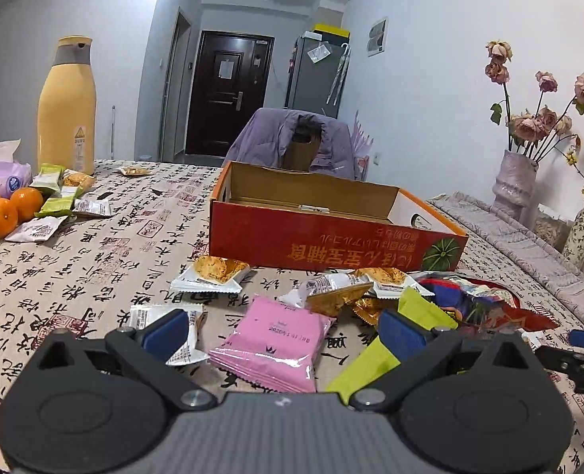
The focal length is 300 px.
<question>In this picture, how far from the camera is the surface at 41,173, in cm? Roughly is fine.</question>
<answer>The camera is 36 cm from the surface at 41,173.</answer>
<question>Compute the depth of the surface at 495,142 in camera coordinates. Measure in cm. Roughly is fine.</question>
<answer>Approximately 92 cm.</answer>
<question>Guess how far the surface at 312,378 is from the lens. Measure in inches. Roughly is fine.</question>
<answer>Close to 7 in.</answer>
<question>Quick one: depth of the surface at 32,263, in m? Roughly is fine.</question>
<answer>The depth is 0.23 m.</answer>
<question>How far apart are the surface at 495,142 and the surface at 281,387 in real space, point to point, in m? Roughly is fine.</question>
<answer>~1.18 m</answer>
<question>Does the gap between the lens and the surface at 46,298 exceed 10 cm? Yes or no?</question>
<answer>Yes</answer>
